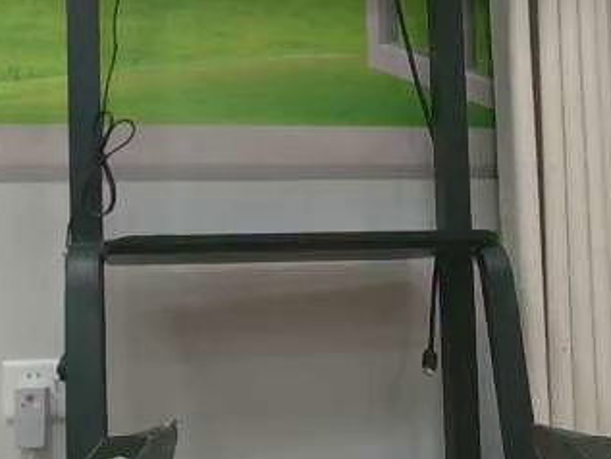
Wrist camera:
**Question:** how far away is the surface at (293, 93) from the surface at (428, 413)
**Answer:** Around 548mm.

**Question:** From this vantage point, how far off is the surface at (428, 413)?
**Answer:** Looks like 1186mm.

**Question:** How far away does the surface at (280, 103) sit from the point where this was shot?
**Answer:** Its depth is about 1178mm.

